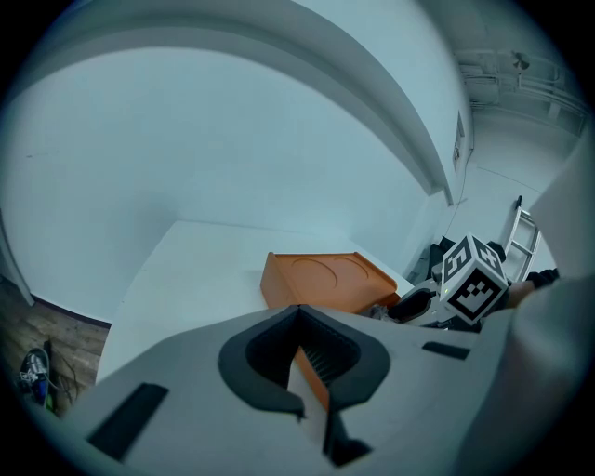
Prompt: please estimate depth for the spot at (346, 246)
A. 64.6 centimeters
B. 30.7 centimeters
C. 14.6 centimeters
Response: A

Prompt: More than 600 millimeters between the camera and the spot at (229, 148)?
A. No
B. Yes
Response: A

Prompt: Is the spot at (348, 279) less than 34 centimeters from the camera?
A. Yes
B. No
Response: A

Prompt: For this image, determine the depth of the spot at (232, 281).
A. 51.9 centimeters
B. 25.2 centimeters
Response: B

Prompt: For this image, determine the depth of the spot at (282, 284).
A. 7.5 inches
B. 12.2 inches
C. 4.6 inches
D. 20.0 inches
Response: A

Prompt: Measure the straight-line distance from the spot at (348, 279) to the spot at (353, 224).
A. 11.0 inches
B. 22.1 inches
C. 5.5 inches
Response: B

